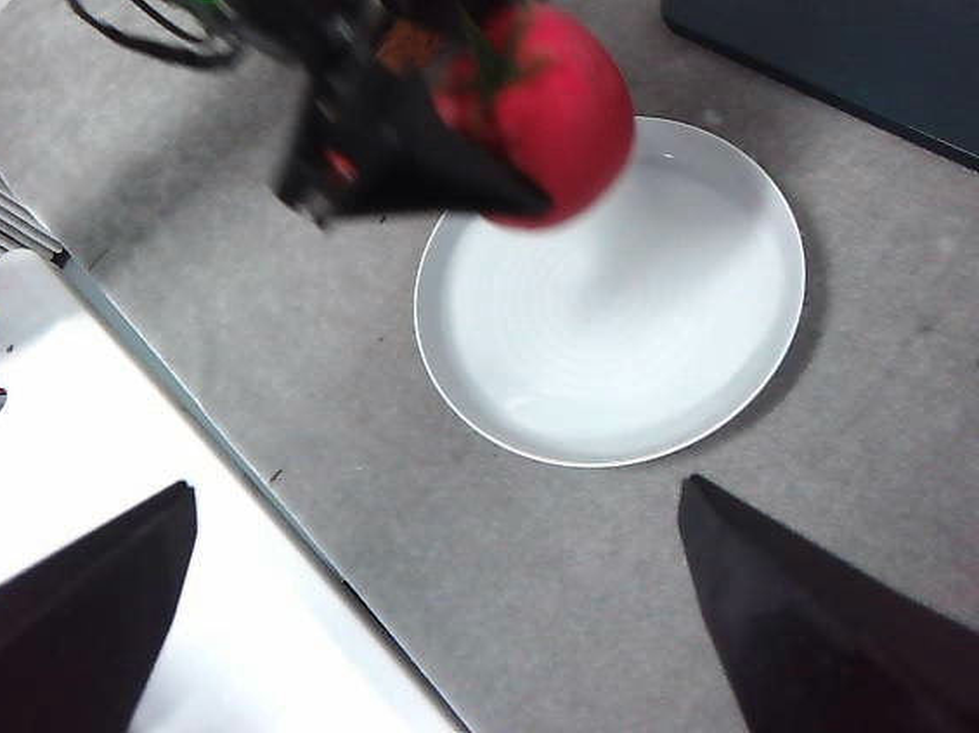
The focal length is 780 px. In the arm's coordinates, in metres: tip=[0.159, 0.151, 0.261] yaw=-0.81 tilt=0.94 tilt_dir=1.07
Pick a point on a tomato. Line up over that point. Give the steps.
Tomato: pixel (555, 94)
Spot straight below the gripper: (662, 654)
Error right in the image: about 0.007 m, ignoring height (the point only appears left of the landing spot because of the viewpoint)
Error up in the image: about 0.164 m
Image right, in the arm's axes = (cos(yaw), sin(yaw)) = (cos(-0.81), sin(-0.81)) = (0.689, -0.724)
Image up, in the arm's axes = (-sin(yaw), cos(yaw)) = (0.724, 0.689)
Move = error right * image right + error up * image up = 0.007 * (0.689, -0.724) + 0.164 * (0.724, 0.689) = (0.124, 0.108) m
New position = tip + move = (0.159, 0.151) + (0.124, 0.108) = (0.283, 0.259) m
Distance to move = sqrt(0.124^2 + 0.108^2) = 0.164 m
Lined up before moving (within 0.02 m)? 0.164 >= 0.02, so no
